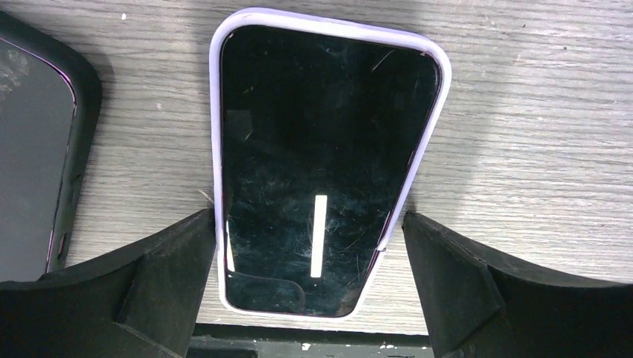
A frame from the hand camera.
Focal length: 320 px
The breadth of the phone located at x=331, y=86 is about 0.078m.
